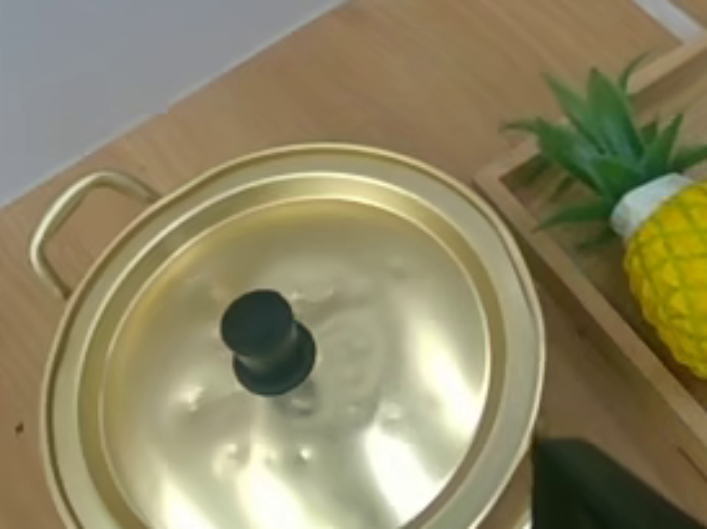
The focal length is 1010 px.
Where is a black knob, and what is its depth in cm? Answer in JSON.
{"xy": [272, 347], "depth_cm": 30.2}
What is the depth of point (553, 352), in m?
0.387
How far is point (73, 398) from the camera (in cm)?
33.8
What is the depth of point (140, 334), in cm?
34.9
